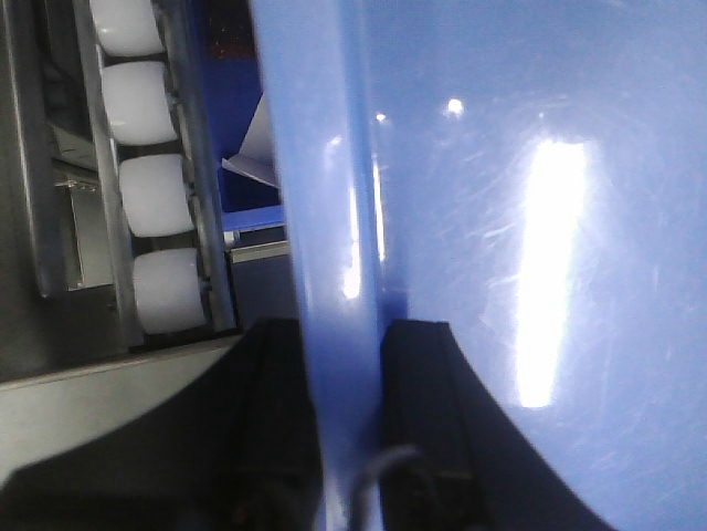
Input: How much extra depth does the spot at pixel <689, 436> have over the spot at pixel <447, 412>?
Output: About 8.4cm.
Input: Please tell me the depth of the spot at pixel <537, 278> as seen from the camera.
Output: About 14.8cm.
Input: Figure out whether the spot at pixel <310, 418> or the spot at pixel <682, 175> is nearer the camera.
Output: The spot at pixel <310, 418>.
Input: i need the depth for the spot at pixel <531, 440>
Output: About 16.1cm.
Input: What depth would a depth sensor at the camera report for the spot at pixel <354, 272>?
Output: About 8.8cm.
